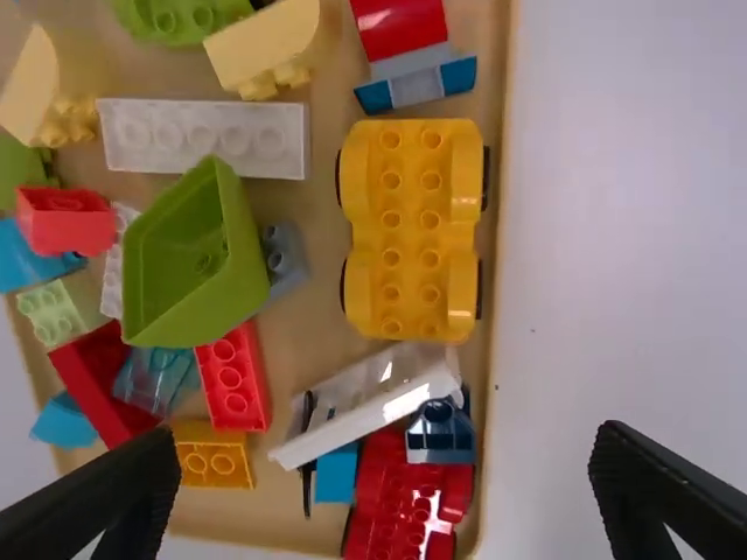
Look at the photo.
- If you cut the photo in half but wanted to keep the long translucent brick @ (202, 138), which half would you throw away, right or left?
- right
- Zoomed in at the bottom of this image and scrolling up, which of the pale yellow curved brick @ (265, 49) or the long translucent brick @ (202, 138) comes into view first?
- the long translucent brick
- Which direction, left or right, do you sweep the pale yellow curved brick @ (265, 49) to get it closer to the gripper, as the camera sees it?
- right
